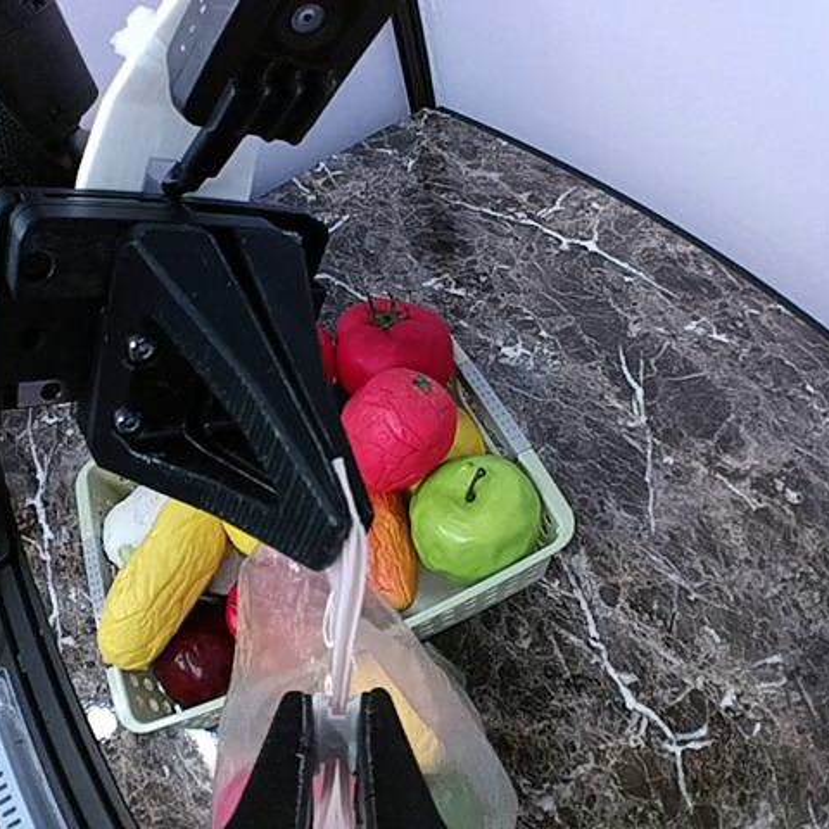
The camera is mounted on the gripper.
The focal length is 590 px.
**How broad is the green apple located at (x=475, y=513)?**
Around 0.074 meters, I'd say.

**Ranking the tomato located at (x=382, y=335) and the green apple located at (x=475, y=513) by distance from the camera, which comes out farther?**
The more distant is the tomato.

